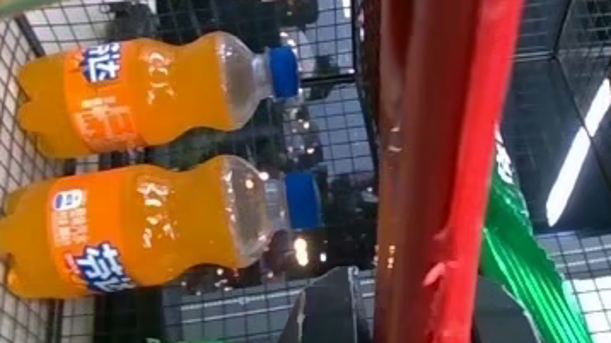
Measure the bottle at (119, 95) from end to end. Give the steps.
Actual size ≈ 15.9 cm
Edges: (19, 111), (296, 69)
Size in pixels = √((296 − 19)² + (111 − 69)²) = 280 px
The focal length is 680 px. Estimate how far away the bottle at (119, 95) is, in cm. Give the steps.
Distance from the camera = focal length × actual size ÷ size in pixels = 680 × 15.9 ÷ 280 = 38.6 cm
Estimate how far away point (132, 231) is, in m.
0.323
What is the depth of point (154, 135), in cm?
38.5
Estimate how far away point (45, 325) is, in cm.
37.5
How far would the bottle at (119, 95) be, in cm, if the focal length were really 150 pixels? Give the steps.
Distance from the camera = focal length × actual size ÷ size in pixels = 150 × 15.9 ÷ 280 = 8.5 cm
